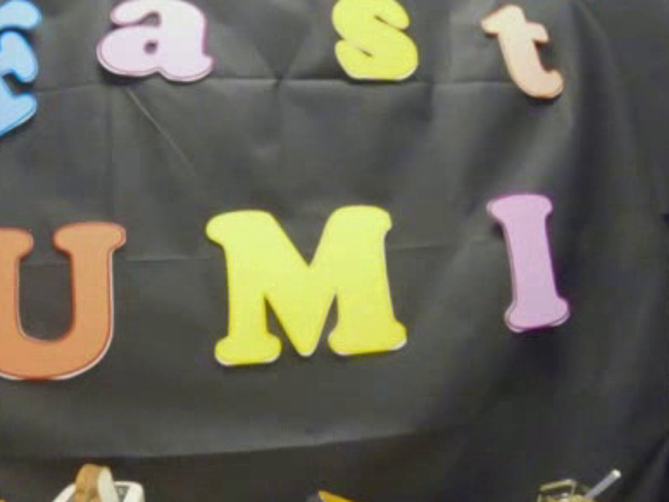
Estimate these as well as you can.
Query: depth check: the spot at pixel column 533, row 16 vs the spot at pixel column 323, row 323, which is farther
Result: The spot at pixel column 533, row 16.
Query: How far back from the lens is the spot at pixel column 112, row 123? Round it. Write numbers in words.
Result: One hundred centimetres.
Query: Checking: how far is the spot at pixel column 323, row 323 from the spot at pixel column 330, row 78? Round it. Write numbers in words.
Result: Fifty-eight centimetres.
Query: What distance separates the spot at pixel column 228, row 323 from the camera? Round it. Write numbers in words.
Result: Ninety-five centimetres.
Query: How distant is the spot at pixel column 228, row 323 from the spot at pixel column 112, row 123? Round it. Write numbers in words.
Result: Forty-nine centimetres.
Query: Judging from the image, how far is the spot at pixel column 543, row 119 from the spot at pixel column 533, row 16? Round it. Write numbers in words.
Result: Thirty-nine centimetres.
